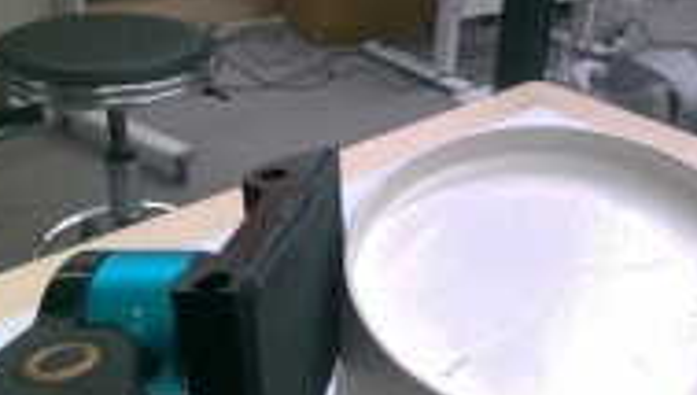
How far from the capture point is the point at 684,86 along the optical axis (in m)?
2.034

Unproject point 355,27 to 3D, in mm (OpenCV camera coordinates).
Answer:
(38, -611, 2923)

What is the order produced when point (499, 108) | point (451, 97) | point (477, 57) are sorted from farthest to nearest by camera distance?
point (477, 57)
point (451, 97)
point (499, 108)

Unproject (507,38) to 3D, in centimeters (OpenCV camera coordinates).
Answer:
(33.1, -33.0, 163.2)

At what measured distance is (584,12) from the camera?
9.834 ft

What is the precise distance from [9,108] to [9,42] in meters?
1.070

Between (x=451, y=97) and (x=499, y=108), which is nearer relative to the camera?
(x=499, y=108)

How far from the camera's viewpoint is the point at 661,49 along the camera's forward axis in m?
2.241

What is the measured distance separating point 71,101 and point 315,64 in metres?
1.603

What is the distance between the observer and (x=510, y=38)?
1.624 meters

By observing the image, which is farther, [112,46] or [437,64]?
[437,64]

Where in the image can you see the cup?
(558, 367)

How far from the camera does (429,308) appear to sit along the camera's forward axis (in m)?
0.092

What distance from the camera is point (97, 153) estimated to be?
2156 mm

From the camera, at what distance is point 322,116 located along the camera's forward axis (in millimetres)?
2384

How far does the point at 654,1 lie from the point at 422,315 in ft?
13.135

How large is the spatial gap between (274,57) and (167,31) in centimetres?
145.7

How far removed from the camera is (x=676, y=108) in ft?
6.704
